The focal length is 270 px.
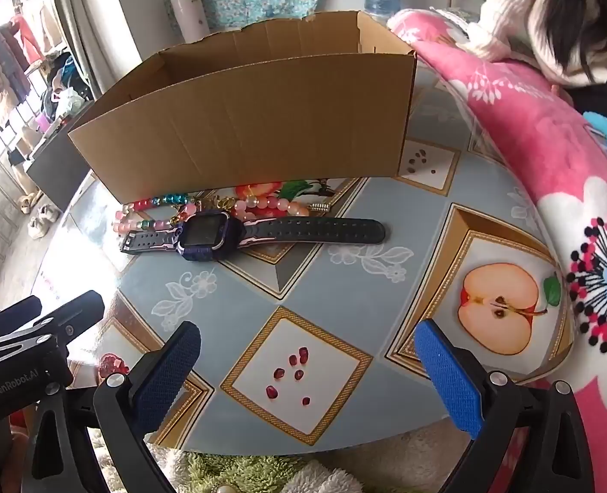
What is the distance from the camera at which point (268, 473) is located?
12.2cm

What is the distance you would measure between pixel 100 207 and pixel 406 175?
1.212ft

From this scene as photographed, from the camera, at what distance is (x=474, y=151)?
23.6cm

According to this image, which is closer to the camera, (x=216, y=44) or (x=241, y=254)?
(x=241, y=254)

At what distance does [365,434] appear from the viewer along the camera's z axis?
12.6 cm

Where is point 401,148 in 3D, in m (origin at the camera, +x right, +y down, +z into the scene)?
(0.080, -0.081, 0.197)

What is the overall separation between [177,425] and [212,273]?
122 mm

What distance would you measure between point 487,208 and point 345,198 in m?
0.132

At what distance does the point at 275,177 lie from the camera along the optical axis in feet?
0.740

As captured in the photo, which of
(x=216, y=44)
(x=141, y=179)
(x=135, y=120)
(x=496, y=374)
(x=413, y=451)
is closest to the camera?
(x=496, y=374)

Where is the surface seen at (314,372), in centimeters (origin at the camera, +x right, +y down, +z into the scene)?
(0.6, 7.8, 15.2)

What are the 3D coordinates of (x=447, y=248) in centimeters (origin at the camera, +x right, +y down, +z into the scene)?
(10.9, 0.1, 18.1)

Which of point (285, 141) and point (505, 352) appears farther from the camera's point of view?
point (285, 141)

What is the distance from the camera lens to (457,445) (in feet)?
0.361

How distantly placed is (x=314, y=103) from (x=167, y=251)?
174mm

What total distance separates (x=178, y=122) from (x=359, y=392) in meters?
0.216

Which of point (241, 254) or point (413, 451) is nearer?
point (413, 451)

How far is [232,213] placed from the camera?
0.225 meters

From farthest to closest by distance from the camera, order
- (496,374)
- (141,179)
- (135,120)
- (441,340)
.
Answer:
(141,179) → (135,120) → (441,340) → (496,374)

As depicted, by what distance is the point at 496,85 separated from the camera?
289 millimetres

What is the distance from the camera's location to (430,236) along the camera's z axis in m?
0.189

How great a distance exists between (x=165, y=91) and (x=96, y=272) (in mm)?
203

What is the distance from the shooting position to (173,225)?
0.733 ft
